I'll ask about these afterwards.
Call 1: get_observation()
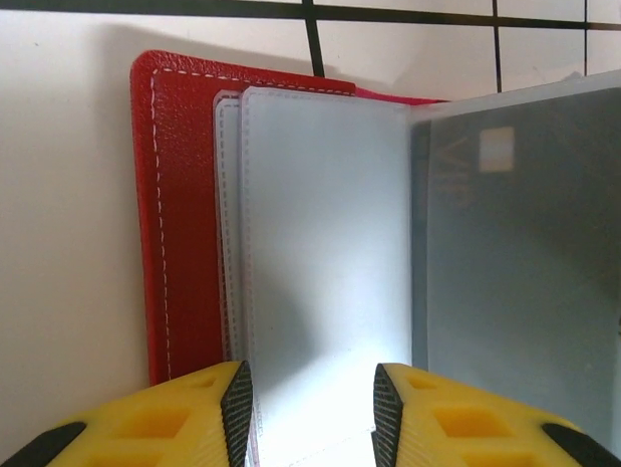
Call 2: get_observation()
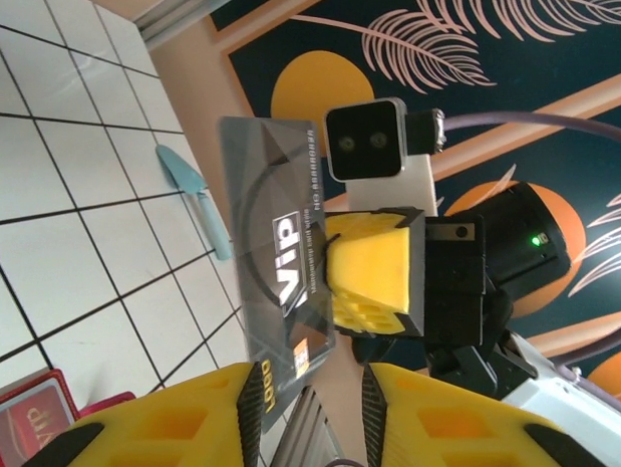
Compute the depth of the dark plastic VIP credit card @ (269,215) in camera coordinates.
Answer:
0.108m.
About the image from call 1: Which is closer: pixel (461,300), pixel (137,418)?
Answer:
Pixel (137,418).
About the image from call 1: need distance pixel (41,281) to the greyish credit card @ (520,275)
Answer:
0.106m.
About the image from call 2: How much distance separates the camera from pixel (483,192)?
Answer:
0.650m.
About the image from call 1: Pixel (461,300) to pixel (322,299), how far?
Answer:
0.042m.
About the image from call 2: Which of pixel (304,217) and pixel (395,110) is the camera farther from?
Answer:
Pixel (395,110).
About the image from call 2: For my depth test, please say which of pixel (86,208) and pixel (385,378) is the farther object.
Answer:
Pixel (86,208).
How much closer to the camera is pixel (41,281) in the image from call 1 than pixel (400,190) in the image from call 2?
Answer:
0.156m.
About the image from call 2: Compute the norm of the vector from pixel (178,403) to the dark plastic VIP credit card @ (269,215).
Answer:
0.054m.
